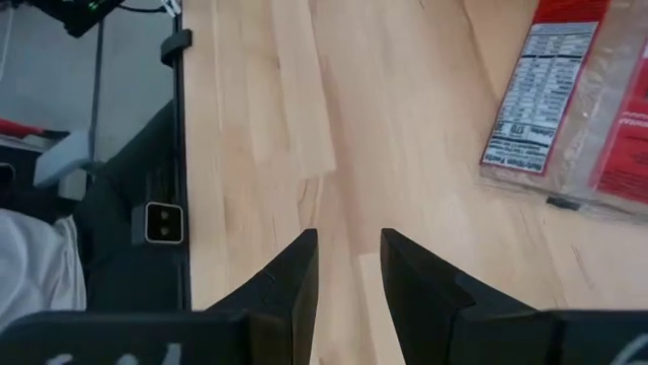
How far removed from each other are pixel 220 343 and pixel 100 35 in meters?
2.865

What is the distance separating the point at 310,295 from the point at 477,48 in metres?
0.256

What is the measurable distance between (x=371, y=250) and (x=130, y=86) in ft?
7.075

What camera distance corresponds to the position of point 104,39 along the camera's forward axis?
7.247 feet

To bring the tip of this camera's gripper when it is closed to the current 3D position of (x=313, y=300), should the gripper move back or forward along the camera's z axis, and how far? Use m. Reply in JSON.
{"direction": "back", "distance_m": 0.024}

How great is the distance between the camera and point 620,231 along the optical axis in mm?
196

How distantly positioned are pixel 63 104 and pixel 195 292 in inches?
99.12

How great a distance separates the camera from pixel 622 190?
191mm

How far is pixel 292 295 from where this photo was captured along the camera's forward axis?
0.063 m

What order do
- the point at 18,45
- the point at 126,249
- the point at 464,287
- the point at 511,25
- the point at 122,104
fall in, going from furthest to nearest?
the point at 18,45 > the point at 122,104 > the point at 126,249 > the point at 511,25 > the point at 464,287

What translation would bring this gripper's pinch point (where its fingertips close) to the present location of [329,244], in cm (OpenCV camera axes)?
(-0.4, 3.4, 17.8)

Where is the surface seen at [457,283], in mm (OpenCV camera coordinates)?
(28, 21, 68)

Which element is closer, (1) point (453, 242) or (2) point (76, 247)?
(1) point (453, 242)

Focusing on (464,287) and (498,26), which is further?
(498,26)

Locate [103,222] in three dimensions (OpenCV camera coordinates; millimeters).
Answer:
(-472, 83, 707)

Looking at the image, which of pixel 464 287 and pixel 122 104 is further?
pixel 122 104

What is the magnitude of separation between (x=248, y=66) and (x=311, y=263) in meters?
0.347

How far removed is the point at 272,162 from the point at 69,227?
0.650 metres

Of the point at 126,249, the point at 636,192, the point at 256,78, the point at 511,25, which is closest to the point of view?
the point at 636,192

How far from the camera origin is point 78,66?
2212 millimetres

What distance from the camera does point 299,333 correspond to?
65 millimetres

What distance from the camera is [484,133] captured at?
244 mm

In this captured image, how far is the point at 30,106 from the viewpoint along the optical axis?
2.337m

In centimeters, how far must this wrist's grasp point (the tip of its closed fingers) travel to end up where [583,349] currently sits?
7.5

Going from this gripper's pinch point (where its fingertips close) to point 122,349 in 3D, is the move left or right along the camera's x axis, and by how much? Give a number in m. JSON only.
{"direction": "left", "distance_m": 0.032}

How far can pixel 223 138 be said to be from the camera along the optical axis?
0.377m

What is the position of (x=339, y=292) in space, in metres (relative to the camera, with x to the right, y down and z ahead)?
(0.015, 0.090, 0.274)
